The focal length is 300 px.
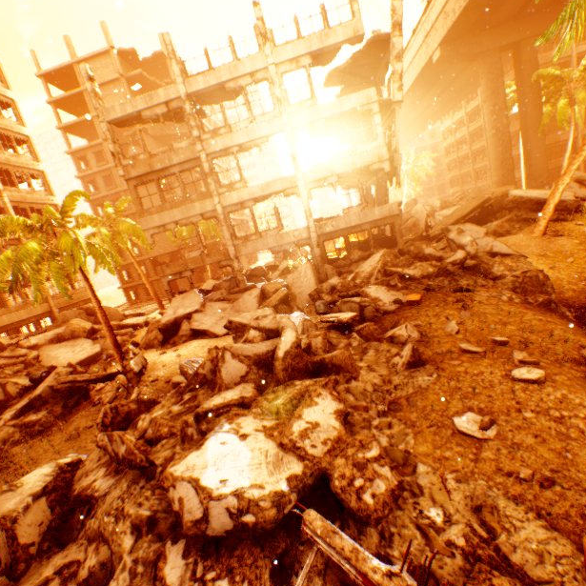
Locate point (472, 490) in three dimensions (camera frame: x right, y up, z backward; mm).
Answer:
(2304, -2540, -3897)

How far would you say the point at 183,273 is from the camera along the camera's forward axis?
19.2m

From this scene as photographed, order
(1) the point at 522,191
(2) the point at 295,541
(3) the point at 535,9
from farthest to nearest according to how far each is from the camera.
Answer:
(3) the point at 535,9 → (1) the point at 522,191 → (2) the point at 295,541

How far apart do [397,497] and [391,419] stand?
5.16 feet

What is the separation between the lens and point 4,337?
19933 mm

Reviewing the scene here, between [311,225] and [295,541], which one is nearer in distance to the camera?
[295,541]

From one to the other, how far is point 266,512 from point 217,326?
40.2 ft

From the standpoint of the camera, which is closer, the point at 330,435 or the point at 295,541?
the point at 295,541

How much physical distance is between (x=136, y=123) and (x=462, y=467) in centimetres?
2274

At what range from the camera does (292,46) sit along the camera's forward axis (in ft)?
52.5

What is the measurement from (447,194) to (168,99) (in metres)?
72.5

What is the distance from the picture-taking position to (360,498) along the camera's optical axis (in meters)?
3.87

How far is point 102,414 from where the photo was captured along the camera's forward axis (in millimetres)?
6845

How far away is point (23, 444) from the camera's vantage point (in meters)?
10.7

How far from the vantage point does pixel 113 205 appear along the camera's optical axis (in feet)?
137

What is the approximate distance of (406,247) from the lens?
1342 cm

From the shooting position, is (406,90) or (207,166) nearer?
(207,166)

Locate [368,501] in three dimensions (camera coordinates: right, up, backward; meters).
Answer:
(0.96, -2.66, -3.86)

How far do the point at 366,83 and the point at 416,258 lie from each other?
1539cm

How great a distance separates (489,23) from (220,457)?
3565cm

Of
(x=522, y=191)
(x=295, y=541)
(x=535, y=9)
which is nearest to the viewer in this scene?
(x=295, y=541)

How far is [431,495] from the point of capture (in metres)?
4.00

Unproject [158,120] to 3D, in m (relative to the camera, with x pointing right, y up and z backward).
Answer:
(-8.40, 10.77, -19.16)
